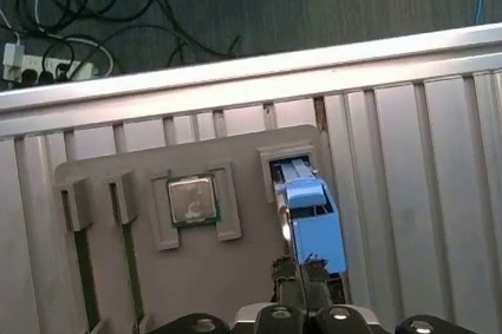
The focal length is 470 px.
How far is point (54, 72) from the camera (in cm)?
117.0
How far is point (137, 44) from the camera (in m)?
1.209
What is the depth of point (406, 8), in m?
1.210
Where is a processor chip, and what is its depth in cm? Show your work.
Pixel: (190, 194)
Edge pixels: (189, 177), (196, 224)
Apparent size = sqrt((196 - 189)**2 + (224 - 177)**2) = 48 px
Physical size ~ 3.6 cm
Depth = focal length * physical size / apparent size = 470 * 3.6 / 48 = 35.2 cm
